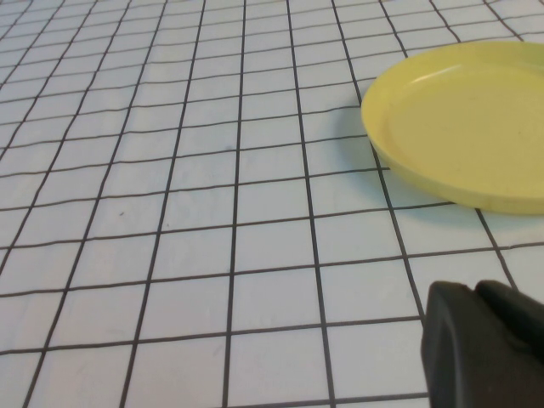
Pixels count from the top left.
(1) Which would the camera see as farther away: point [76, 99] or point [298, 214]?
Solution: Point [76, 99].
(2) Point [488, 310] — depth?
Solution: 95 millimeters.
(3) Do you think point [154, 187] or point [496, 217] is closer to the camera?
Solution: Point [496, 217].
(4) In this picture, how far from the camera is point [222, 151]?
Solution: 384 millimeters.
(5) Under 190 millimeters from the camera, point [267, 176]? Write 1 for yes and 0 for no.
Solution: 0
(6) Measure point [488, 310] to point [267, 176], straight line.
Solution: 265 millimeters.
